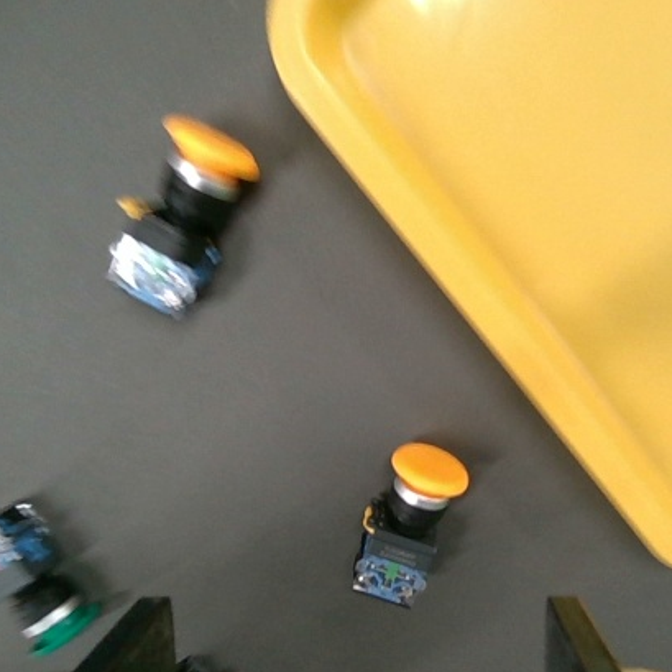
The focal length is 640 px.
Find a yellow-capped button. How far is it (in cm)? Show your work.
Pixel: (214, 153)
Opposite edges: (164, 127), (258, 174)
Span in pixels = √((258 − 164)² + (174 − 127)²) = 105 px
True span ≈ 4.1 cm
Distance from the camera = focal length × true span / span in pixels = 640 × 4.1 / 105 = 25.0 cm
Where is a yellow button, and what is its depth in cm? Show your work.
Pixel: (426, 467)
Opposite edges: (395, 454), (466, 489)
Span in pixels = √((466 − 395)² + (489 − 454)²) = 79 px
True span ≈ 3.7 cm
Distance from the camera = focal length × true span / span in pixels = 640 × 3.7 / 79 = 30.0 cm
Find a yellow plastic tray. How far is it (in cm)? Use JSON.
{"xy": [653, 194], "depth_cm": 27.5}
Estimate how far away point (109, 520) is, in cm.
33.3
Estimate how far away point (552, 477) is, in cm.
32.1
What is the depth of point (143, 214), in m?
0.271
